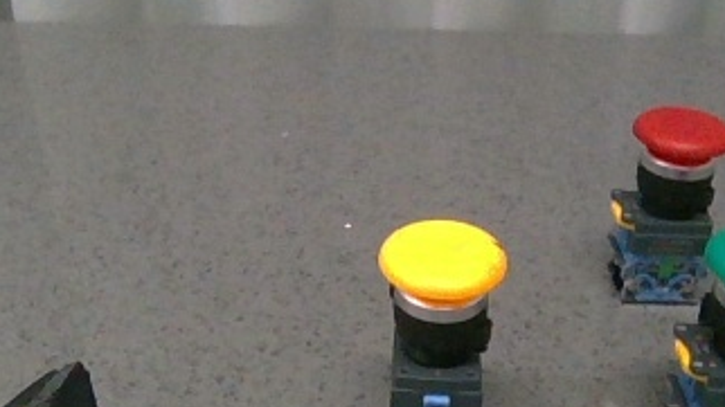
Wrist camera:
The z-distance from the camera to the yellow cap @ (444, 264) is 0.270 m.
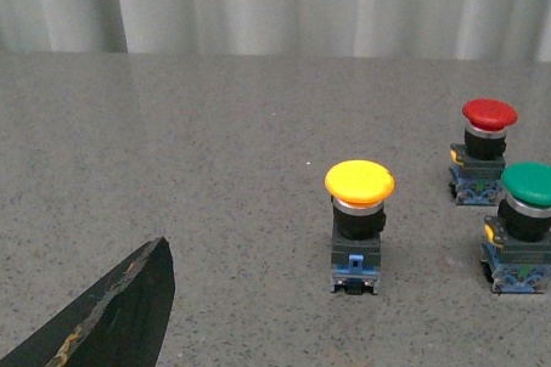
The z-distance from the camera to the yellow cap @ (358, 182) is 0.271 m.
